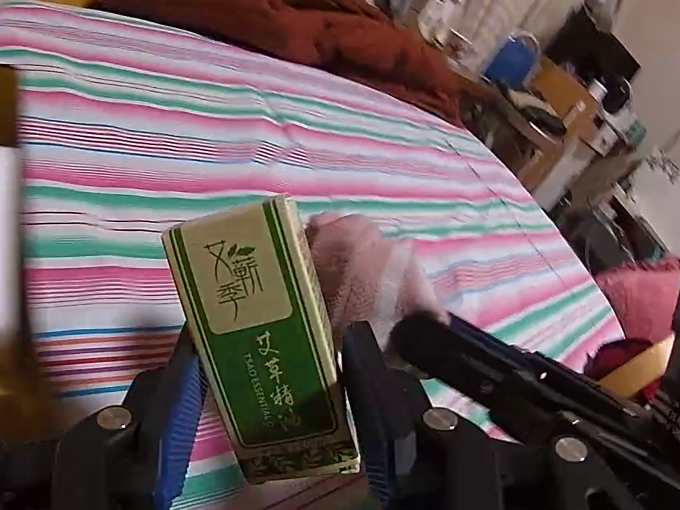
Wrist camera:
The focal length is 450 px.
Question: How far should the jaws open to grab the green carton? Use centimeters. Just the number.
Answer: 3.3

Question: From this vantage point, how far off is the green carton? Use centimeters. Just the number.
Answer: 10.3

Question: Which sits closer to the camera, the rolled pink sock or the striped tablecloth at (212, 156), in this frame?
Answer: rolled pink sock

